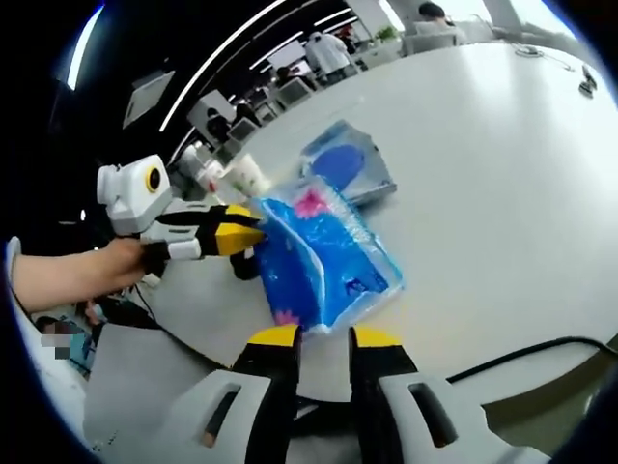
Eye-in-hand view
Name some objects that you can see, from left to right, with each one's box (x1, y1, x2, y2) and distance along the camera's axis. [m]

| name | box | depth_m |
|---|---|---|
| white paper cup | [222, 153, 271, 197] | 0.345 |
| computer monitor | [228, 118, 258, 143] | 2.707 |
| computer monitor | [248, 87, 268, 107] | 3.206 |
| office chair | [255, 103, 277, 123] | 3.238 |
| computer monitor | [277, 77, 312, 109] | 2.182 |

